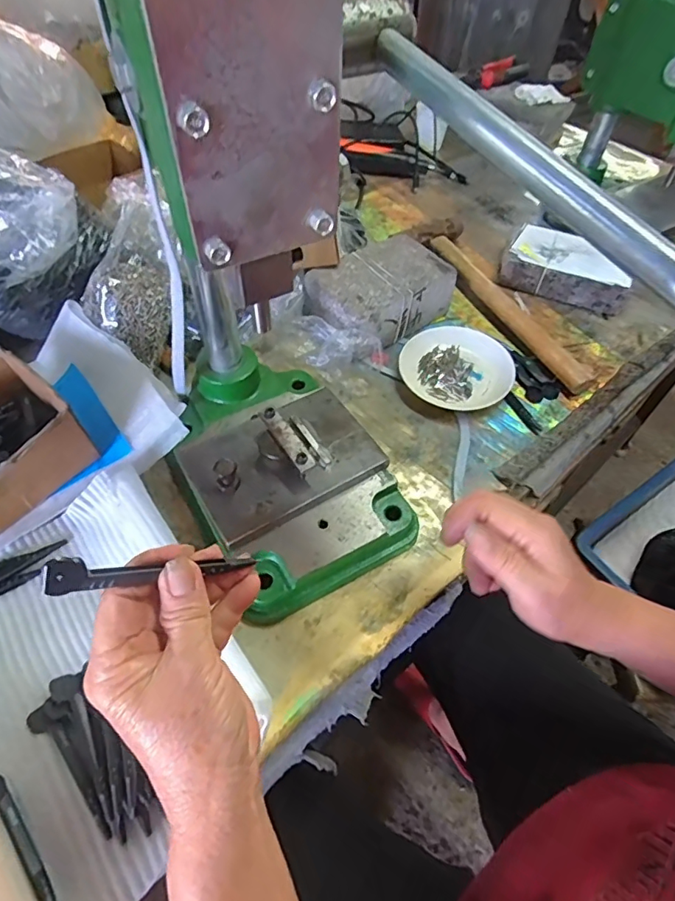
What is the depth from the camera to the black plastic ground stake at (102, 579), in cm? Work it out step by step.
Edge pixels: (43, 586), (255, 560)
Actual span across the line of sight: about 10.2 cm
Span in the image = sqrt((255 - 43)^2 + (586 - 560)^2) = 214 px
Focal length: about 510 px
Distance from the camera = focal length * actual span / span in the image = 510 * 10.2 / 214 = 24.3 cm
